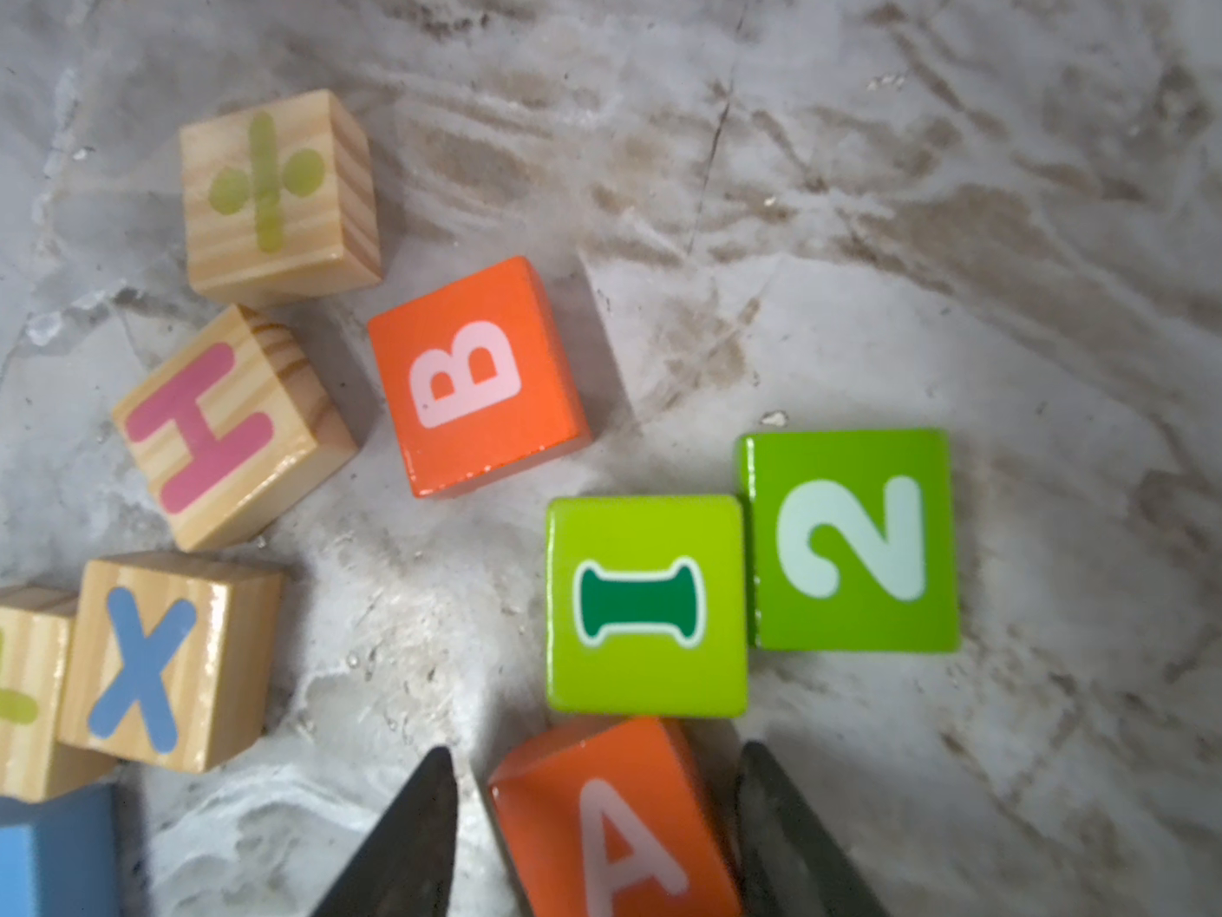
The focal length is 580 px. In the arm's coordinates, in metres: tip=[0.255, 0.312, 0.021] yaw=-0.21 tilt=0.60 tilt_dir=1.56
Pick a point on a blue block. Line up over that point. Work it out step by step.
Blue block: at (10, 872)
Where the gripper would land: (600, 776)
Error right in the picture ~ -0.101 m
Error up in the picture ~ -0.017 m
Picture right, in the arm's axes = (cos(yaw), sin(yaw)) = (cos(-0.21), sin(-0.21)) = (0.978, -0.208)
Picture up, in the arm's axes = (-sin(yaw), cos(yaw)) = (0.208, 0.978)
Move = error right * picture right + error up * picture up = -0.101 * (0.978, -0.208) + (-0.017) * (0.208, 0.978) = (-0.102, 0.004) m
Goal = tip + move = (0.255, 0.312) + (-0.102, 0.004) = (0.153, 0.316) m
Length of the move = sqrt((-0.102)**2 + 0.004**2) = 0.102 m
Lined up already (within 0.02 m)? 0.102 >= 0.02, so no
